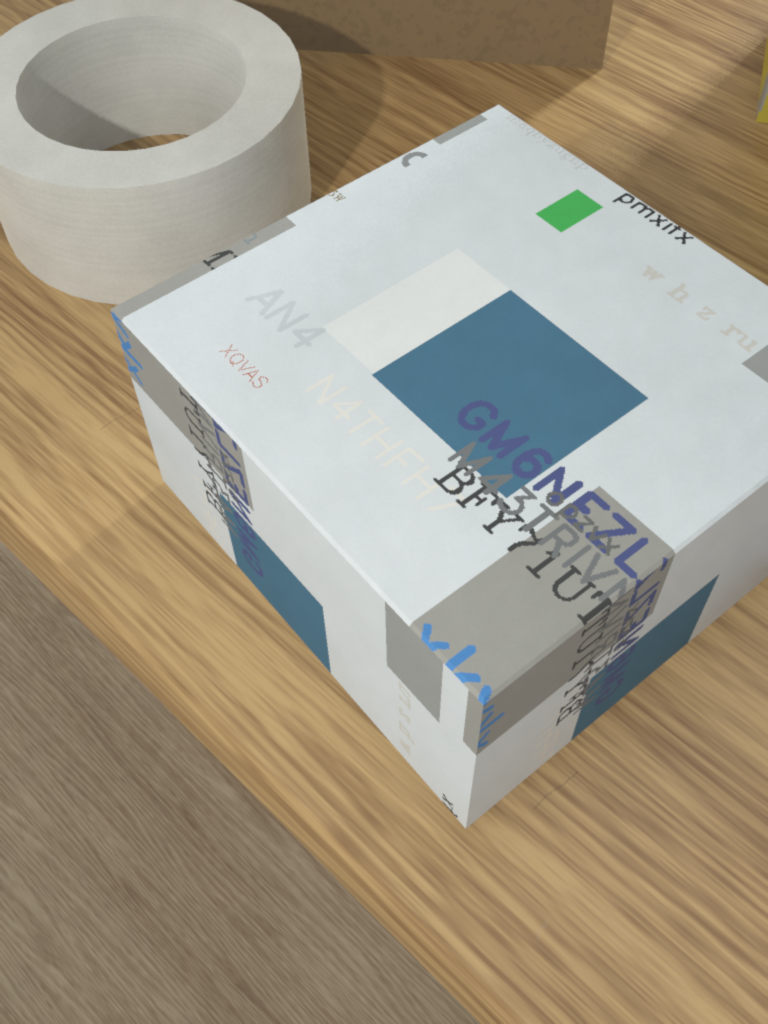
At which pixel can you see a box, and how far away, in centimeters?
(471,440), 23.4 centimeters

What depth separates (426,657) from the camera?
0.690 ft

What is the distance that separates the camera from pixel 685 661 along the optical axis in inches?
11.06

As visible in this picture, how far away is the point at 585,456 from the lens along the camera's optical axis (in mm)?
231

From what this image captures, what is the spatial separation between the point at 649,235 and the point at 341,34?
0.23m

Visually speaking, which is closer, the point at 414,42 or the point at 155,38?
the point at 155,38

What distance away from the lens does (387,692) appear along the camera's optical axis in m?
0.25

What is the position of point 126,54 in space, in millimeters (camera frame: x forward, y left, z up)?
(385, 93, 165)

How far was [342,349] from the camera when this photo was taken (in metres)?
0.25

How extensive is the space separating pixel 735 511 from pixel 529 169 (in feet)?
0.38

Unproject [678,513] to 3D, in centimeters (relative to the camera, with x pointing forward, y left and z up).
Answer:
(22.2, -6.1, 0.0)

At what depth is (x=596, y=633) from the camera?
0.22 meters

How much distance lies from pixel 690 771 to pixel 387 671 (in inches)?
3.33

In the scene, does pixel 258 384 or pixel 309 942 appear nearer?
pixel 258 384

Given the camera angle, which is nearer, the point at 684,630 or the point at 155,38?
the point at 684,630

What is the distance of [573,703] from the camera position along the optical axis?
0.24 m

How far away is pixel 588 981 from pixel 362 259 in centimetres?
17.7

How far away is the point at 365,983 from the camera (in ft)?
3.62
